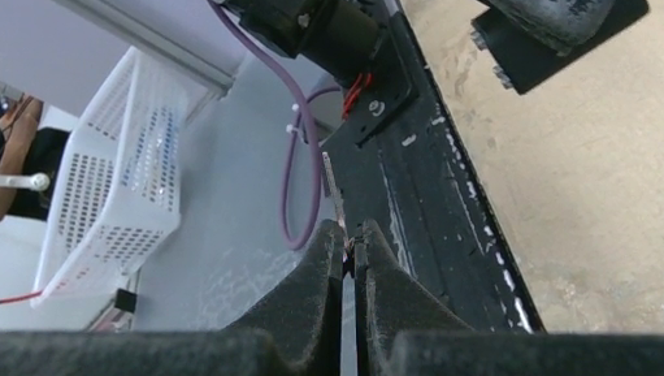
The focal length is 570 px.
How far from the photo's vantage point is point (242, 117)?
0.736 m

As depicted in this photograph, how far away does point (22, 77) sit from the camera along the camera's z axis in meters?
0.990

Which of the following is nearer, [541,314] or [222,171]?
[541,314]

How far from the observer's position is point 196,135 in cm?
85.5

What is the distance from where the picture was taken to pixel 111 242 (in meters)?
0.693

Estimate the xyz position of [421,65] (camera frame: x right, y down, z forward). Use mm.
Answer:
(73, -100, 455)

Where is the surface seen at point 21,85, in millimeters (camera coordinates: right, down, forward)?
(-545, -181, 1004)

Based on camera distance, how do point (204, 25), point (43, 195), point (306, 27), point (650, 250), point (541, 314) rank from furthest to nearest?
point (43, 195)
point (204, 25)
point (306, 27)
point (541, 314)
point (650, 250)

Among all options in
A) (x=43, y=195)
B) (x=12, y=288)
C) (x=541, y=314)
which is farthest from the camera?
(x=12, y=288)

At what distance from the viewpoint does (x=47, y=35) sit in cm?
89.9

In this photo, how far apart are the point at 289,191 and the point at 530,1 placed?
0.452 metres

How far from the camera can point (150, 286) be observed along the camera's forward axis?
742mm

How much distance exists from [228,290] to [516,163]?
330mm

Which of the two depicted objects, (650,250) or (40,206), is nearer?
(650,250)

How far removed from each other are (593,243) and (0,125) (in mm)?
1652

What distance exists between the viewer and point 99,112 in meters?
0.945

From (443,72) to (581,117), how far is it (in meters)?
0.144

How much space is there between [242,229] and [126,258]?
23.8 cm

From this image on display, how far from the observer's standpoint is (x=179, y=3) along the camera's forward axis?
752 millimetres

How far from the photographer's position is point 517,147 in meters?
0.339

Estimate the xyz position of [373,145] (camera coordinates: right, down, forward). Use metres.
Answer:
(0.034, -0.035, 0.457)

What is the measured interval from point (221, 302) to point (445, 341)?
547mm

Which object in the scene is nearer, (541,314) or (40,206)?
(541,314)
